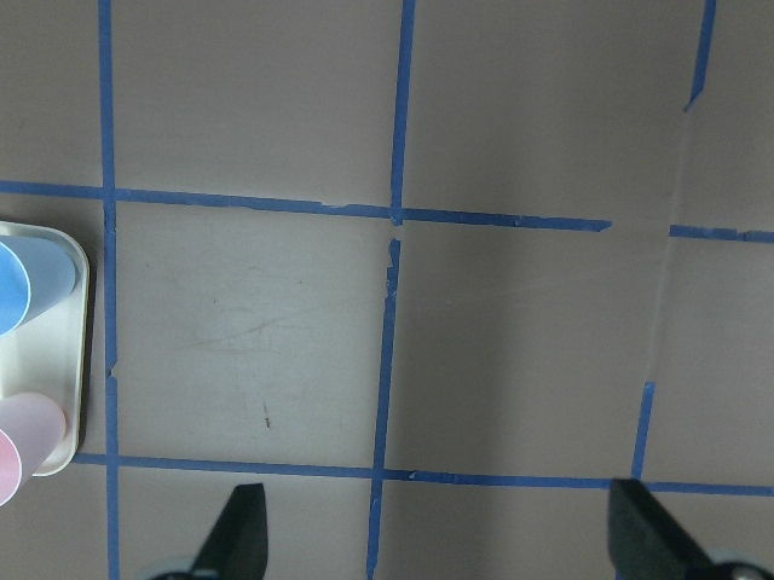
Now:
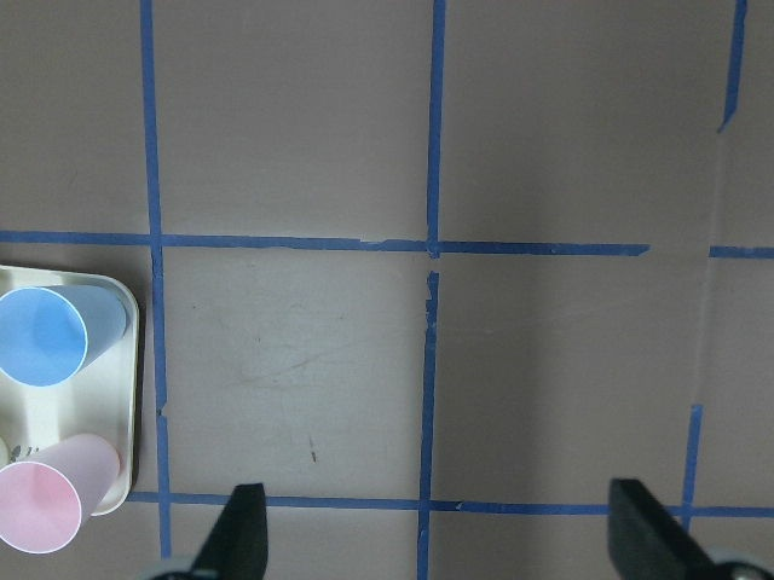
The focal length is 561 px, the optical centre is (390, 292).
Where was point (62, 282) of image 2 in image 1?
[8, 232]
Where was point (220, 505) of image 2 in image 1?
[170, 469]
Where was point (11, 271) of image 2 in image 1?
out of view
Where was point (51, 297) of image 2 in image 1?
out of view
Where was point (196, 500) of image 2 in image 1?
[146, 464]
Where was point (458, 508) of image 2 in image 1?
[412, 477]
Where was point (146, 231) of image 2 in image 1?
[99, 184]
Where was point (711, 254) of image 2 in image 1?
[671, 233]
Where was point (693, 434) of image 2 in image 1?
[645, 411]
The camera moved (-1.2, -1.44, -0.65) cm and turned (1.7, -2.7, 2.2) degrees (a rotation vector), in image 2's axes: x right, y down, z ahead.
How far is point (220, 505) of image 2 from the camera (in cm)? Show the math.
Match in image 1: (170, 469)
Lens distortion: small
With the camera's turn undone = (170, 469) rotated by (-1.7, 2.7, -2.2) degrees = (205, 492)
Shift in x = 205 - 220 = -15 px
Pixels from centre = 205 - 390 = -185 px
Depth = (focal length × move right - pixels from centre × move ahead) / shift = (561 × (-1.2) - (-185) × (-0.65)) / (-15) = (-673.2 - 120.25) / (-15) = -793.45 / (-15) = 52.9 cm
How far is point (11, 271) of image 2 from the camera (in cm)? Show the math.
Match in image 1: out of view, so can't triangulate
Depth by eye ≈ 48.4 cm
